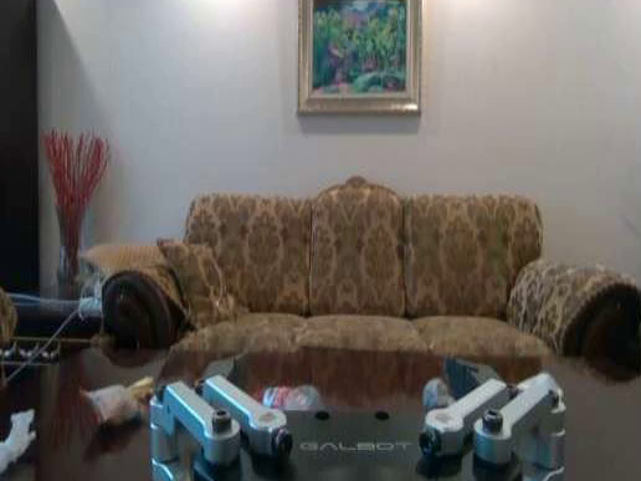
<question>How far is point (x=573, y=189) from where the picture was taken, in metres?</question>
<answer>Looks like 2.45 metres.</answer>
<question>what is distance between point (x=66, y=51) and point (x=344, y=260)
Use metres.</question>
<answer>It's about 2.18 metres.</answer>
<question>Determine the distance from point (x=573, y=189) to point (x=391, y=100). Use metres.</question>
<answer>The distance is about 1.18 metres.</answer>
